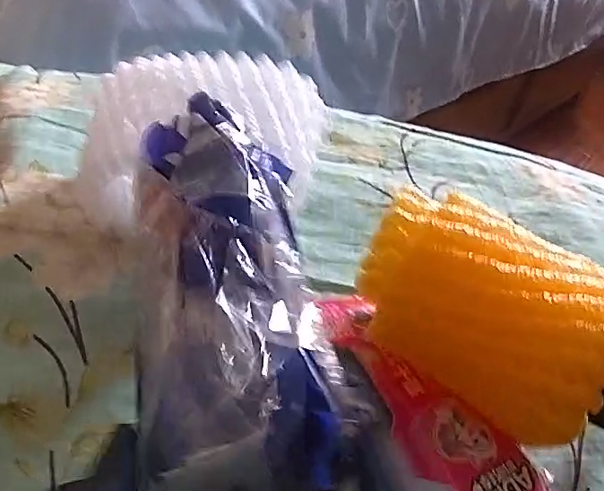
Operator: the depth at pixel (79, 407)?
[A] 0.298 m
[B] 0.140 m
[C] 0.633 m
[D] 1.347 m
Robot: B
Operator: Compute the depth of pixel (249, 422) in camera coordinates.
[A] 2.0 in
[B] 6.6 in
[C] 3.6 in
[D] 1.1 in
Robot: C
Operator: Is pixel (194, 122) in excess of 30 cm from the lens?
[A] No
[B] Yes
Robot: A
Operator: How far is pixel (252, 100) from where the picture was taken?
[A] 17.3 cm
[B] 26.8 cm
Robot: A
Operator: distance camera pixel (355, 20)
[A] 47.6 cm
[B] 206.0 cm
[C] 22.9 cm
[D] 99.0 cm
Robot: A
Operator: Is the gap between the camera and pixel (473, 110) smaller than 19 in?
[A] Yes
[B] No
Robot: B
